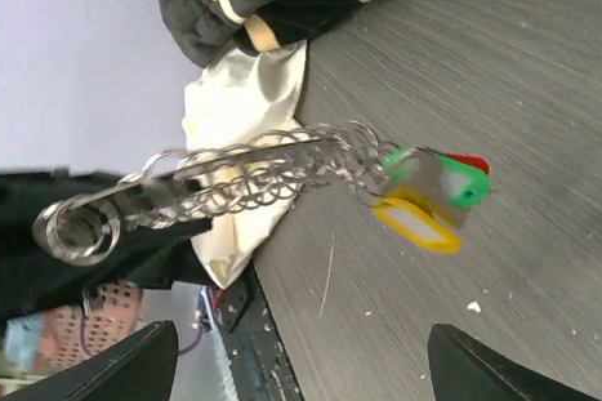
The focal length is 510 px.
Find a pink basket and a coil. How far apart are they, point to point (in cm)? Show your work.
Pink basket: at (74, 337), depth ≈ 101.9 cm
Coil: at (268, 169), depth ≈ 18.8 cm
Difference across the image ≈ 49.0 cm
Depth difference = 101.9 - 18.8 = 83.1 cm
Straight-line distance = √(difference across the image² + depth difference²) = √(49.0² + 83.1²) = 96.5 cm
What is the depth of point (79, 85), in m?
0.753
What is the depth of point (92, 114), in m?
0.787
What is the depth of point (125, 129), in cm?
82.2
